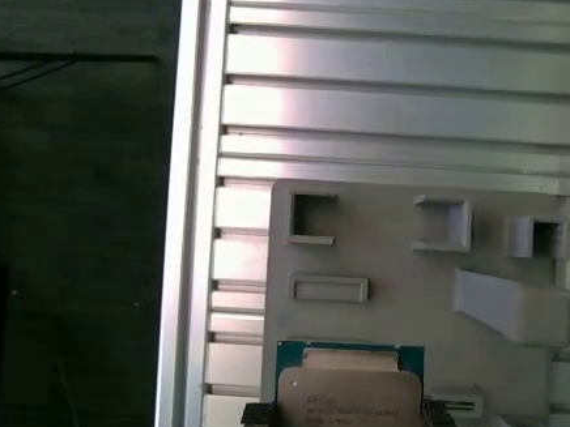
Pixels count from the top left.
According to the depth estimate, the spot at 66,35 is 130.7 cm from the camera.
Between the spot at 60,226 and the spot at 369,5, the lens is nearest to the spot at 369,5.
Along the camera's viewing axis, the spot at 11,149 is 129.4 cm out.
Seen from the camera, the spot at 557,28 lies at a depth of 39.3 cm.
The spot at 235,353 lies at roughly 39.9 cm from the camera.
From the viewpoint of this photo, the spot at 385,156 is 39.9 cm away.
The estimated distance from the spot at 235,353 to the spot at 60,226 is 101.0 cm.
